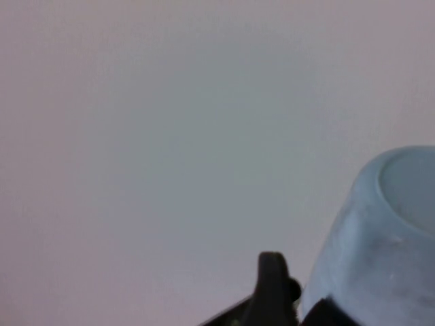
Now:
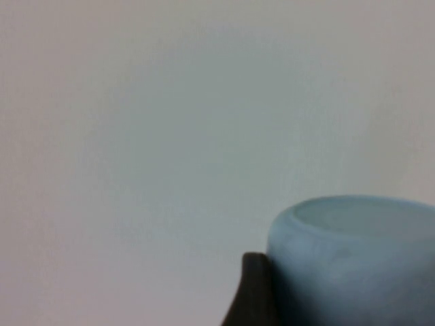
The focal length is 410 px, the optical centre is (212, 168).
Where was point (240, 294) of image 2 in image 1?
on the gripper
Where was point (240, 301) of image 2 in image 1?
on the gripper
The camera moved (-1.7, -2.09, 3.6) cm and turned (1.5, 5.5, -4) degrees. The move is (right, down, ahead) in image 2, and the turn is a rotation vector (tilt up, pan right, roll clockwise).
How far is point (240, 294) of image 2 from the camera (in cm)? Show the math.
Match in image 1: it moves with the camera, so can't triangulate
Estimated depth ≈ 9.2 cm
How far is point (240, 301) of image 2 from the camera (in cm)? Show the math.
Match in image 1: it moves with the camera, so can't triangulate
Estimated depth ≈ 8.9 cm
